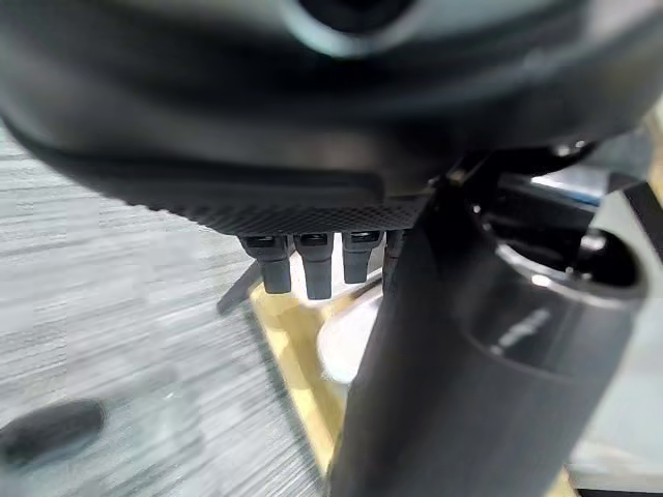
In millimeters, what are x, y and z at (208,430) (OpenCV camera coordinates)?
(-244, 300, 566)

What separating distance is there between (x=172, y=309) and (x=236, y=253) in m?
0.164

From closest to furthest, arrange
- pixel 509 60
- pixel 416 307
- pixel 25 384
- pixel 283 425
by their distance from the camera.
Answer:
pixel 509 60
pixel 416 307
pixel 25 384
pixel 283 425

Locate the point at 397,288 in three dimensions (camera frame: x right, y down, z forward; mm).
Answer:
(12, 6, 71)

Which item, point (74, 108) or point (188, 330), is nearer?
point (74, 108)

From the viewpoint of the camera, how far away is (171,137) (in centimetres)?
4.9

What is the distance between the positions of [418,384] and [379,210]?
0.039 meters

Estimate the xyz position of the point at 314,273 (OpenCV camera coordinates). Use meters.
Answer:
(-0.015, 0.006, 0.154)

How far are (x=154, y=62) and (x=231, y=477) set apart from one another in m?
0.688

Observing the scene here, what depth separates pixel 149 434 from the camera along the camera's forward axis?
522mm

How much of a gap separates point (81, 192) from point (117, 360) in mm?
299

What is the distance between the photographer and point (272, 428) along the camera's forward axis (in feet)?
2.056

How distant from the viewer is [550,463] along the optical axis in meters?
0.062

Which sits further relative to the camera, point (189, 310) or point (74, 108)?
point (189, 310)

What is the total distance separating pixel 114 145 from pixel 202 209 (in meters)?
0.020

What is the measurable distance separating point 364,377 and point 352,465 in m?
0.024

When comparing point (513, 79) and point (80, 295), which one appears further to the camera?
point (80, 295)

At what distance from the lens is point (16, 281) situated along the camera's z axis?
0.479m

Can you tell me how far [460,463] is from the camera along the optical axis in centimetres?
6.4

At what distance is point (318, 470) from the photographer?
659 millimetres

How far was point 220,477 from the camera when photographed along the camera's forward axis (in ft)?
1.821

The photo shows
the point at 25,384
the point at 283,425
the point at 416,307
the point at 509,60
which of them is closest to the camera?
the point at 509,60

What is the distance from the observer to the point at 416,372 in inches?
2.56
